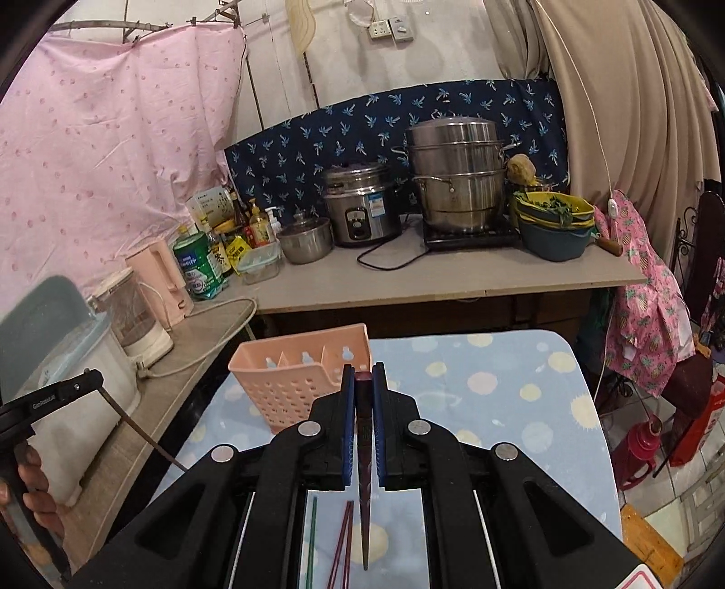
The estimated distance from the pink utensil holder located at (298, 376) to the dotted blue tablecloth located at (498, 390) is 29.6 cm.
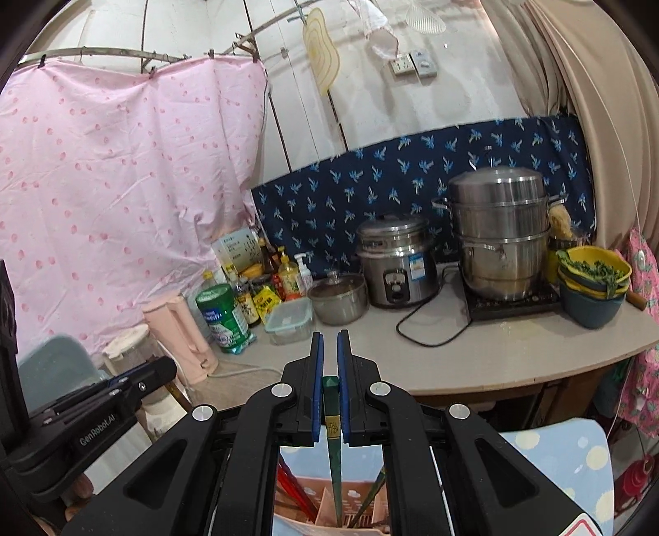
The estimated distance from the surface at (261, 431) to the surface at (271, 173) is 124.7 cm.
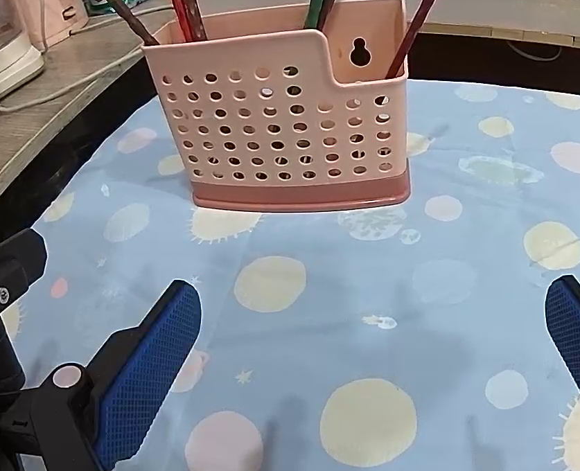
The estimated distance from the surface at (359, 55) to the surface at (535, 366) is 25.4 cm.
